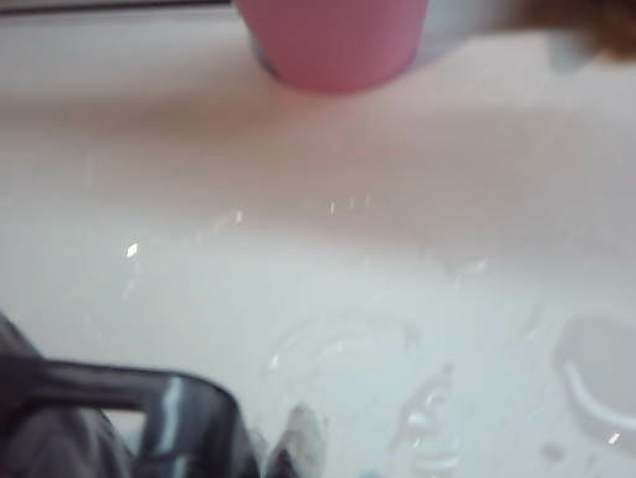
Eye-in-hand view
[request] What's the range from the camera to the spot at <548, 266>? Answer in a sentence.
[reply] The distance from the camera to the spot at <548, 266> is 0.192 m.
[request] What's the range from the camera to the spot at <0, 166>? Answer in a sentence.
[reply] The distance from the camera to the spot at <0, 166> is 0.322 m.
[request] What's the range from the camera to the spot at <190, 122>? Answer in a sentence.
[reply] The distance from the camera to the spot at <190, 122> is 0.308 m.
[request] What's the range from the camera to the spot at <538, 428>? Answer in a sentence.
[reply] The distance from the camera to the spot at <538, 428> is 0.157 m.
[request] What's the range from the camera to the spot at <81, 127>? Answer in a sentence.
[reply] The distance from the camera to the spot at <81, 127> is 0.331 m.
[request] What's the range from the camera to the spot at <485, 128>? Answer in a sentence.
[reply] The distance from the camera to the spot at <485, 128> is 0.248 m.
